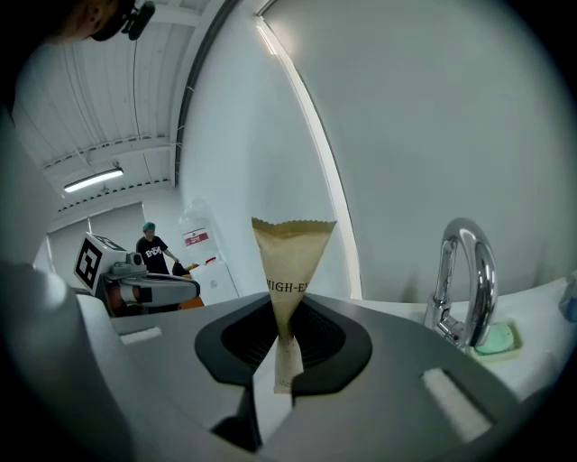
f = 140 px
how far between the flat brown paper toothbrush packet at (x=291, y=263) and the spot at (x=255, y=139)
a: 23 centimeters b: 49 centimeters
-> b
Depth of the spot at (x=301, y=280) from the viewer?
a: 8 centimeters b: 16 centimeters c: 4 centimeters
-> a
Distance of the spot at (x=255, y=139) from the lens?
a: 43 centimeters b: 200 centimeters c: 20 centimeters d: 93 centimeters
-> a
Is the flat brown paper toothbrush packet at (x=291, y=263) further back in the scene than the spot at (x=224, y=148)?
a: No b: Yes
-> a
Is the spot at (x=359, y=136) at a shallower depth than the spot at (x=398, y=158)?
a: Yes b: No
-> b
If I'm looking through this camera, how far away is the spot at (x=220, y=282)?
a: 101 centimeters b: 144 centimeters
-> a
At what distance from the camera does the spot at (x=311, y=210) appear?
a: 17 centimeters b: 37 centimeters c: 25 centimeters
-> b
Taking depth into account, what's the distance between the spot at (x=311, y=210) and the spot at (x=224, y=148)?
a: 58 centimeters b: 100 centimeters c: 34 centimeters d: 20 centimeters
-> a
